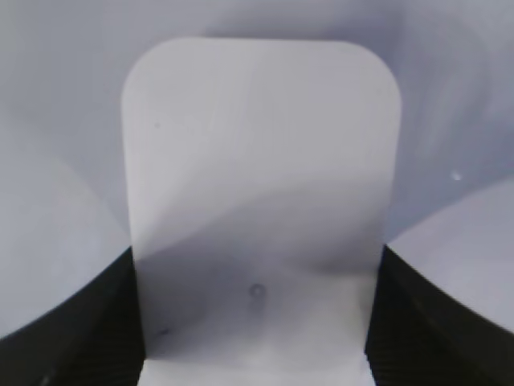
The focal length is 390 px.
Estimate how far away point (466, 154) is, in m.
0.127
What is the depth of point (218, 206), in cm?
9.1
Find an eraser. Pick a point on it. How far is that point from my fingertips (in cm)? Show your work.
Where the fingertips would meet: at (255, 260), depth ≈ 12.1 cm
Eraser: at (261, 178), depth ≈ 8.9 cm
Forward = object depth − fingertip depth = 8.9 − 12.1 = -3.2 cm
Right of the fingertips ≈ 0.2 cm
Down from the fingertips ≈ -2.5 cm
Total distance = √(forward² + right² + down²) = √((-3.2)² + 0.2² + (-2.5)²) = 4.1 cm
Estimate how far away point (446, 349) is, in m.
0.065
